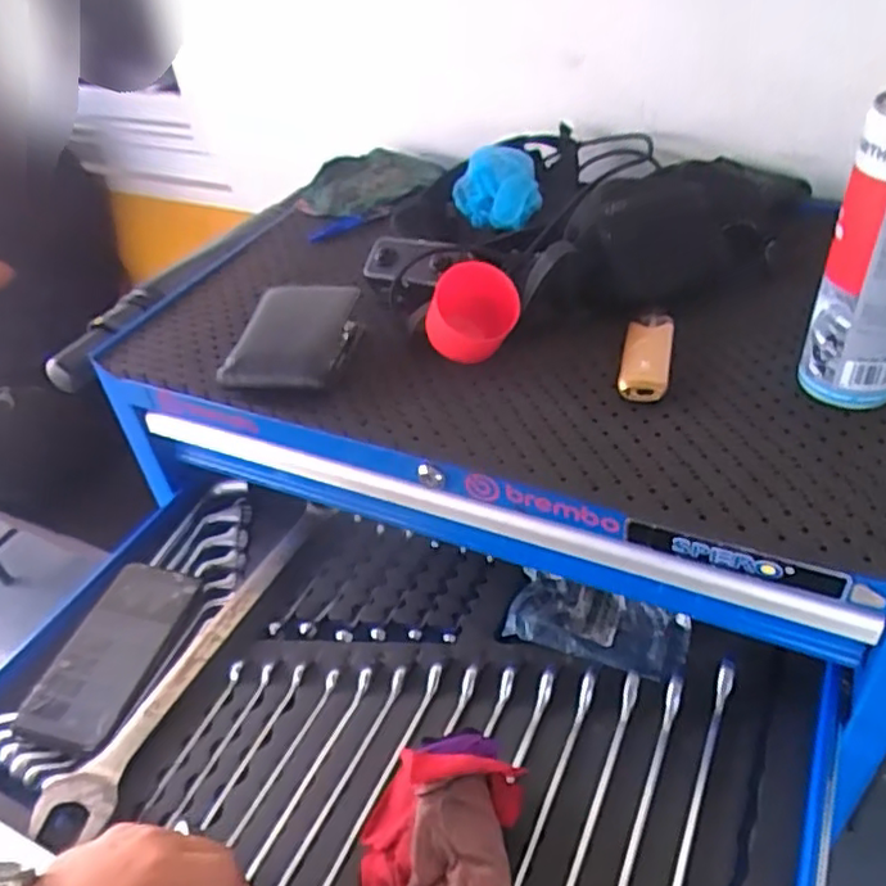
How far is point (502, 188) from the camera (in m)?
0.704
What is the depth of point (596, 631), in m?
0.582
